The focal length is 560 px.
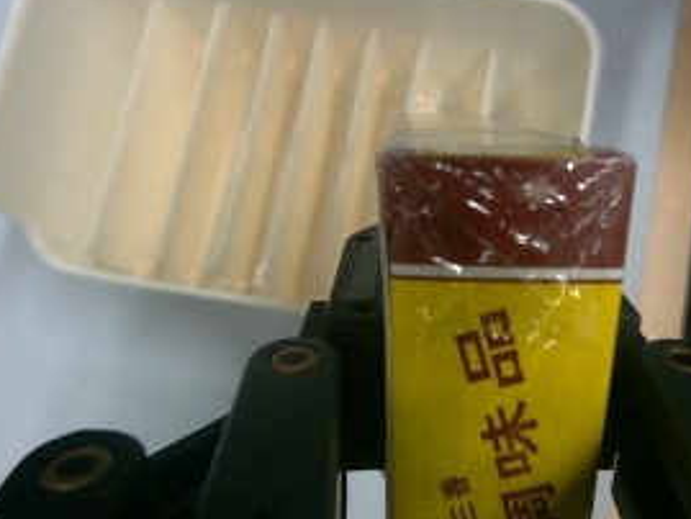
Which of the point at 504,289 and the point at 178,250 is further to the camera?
the point at 178,250

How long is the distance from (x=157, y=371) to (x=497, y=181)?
274 mm

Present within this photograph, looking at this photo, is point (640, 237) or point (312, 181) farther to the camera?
point (640, 237)

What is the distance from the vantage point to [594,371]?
6.8 cm

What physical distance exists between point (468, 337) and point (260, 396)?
27 millimetres

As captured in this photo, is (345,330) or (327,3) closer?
(345,330)

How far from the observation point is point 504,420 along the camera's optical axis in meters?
0.069

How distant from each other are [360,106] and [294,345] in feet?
0.679

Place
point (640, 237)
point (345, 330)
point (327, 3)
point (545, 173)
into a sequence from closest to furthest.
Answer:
point (545, 173)
point (345, 330)
point (327, 3)
point (640, 237)

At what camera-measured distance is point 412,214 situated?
0.066m

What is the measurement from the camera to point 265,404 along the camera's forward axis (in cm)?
6.8

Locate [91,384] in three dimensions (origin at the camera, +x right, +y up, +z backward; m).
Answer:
(-0.131, -0.065, -0.305)

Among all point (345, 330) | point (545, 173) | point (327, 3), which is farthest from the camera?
point (327, 3)

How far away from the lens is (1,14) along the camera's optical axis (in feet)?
1.152

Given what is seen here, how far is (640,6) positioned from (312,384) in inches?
13.84

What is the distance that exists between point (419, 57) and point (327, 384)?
0.226 meters

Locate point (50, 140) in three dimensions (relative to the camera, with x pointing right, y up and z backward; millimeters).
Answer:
(-130, 53, -263)

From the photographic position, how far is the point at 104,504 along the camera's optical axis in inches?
2.27

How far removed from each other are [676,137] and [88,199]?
1.065 ft

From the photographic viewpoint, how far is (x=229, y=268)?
0.847 ft

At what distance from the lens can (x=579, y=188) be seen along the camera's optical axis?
63 mm

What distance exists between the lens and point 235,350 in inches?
11.84

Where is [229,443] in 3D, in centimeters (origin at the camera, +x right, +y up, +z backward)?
(-1.2, -2.0, -6.2)
